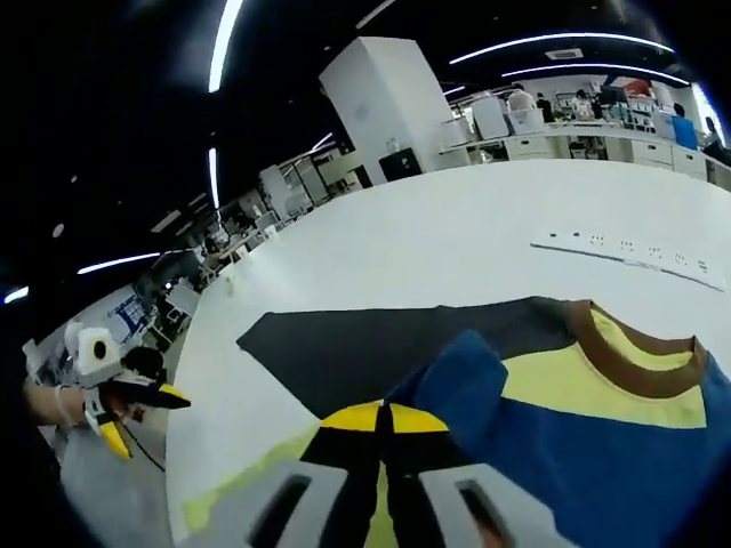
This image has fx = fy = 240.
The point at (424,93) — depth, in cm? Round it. 209 cm
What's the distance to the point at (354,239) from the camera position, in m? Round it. 0.55 m
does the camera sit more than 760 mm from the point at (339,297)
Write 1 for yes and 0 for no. 0
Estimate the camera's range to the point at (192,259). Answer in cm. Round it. 441 cm
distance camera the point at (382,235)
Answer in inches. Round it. 19 in
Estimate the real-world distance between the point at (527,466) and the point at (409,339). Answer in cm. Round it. 15 cm
